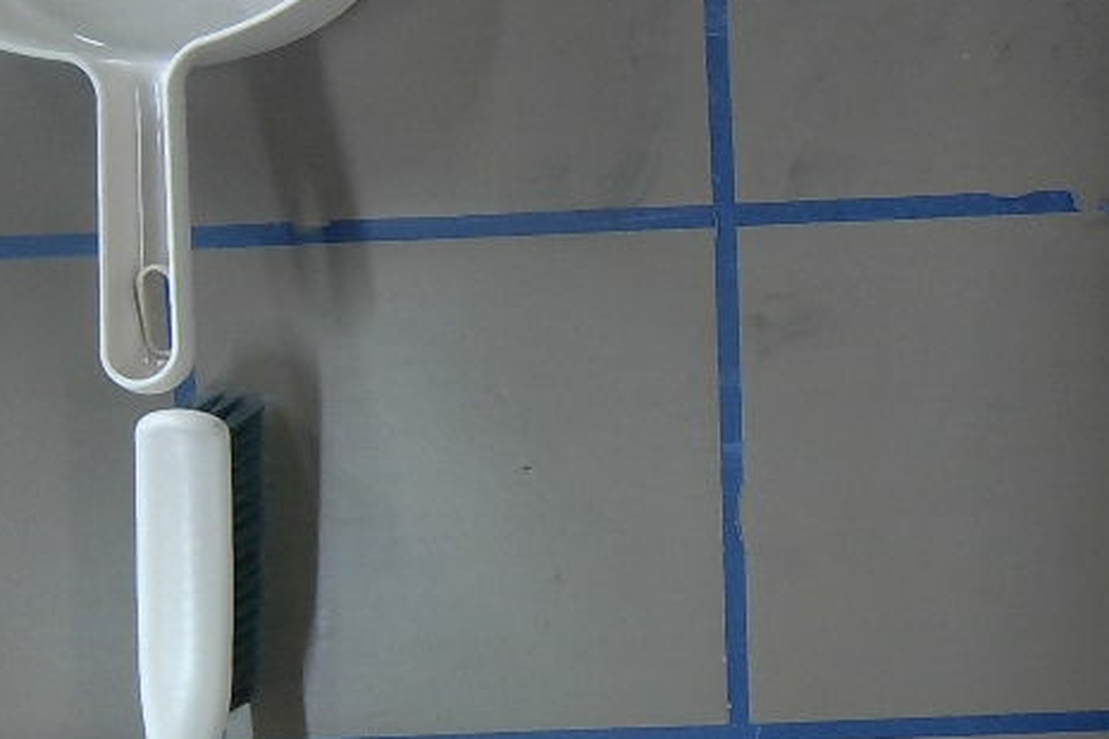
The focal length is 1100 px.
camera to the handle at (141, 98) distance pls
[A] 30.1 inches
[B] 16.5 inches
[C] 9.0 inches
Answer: B
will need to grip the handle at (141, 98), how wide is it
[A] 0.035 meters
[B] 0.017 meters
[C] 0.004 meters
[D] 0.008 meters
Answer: A
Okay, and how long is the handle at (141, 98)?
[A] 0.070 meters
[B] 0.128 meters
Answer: B
